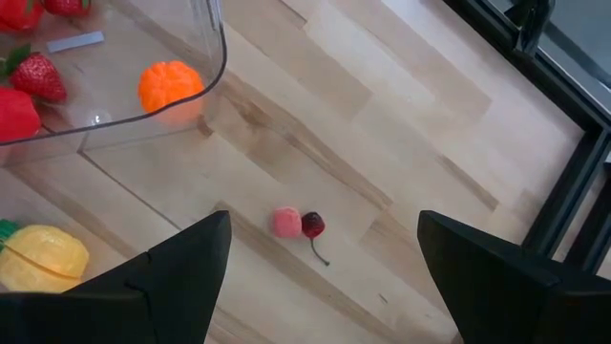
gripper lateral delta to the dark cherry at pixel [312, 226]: left: 4 mm
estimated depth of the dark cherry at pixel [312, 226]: 274 mm
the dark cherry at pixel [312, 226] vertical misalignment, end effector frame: down: 86 mm
